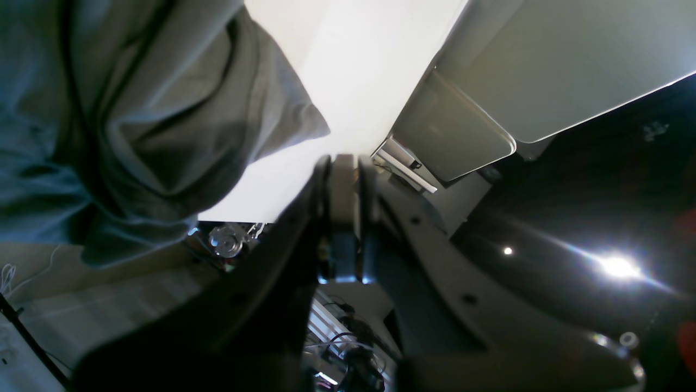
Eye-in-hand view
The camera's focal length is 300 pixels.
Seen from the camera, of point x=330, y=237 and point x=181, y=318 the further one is point x=330, y=237.
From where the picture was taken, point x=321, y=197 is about 4 in away.
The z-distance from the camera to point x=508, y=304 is 2 in.
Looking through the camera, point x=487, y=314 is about 2 in away.
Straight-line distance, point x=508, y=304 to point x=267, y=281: 2 in.
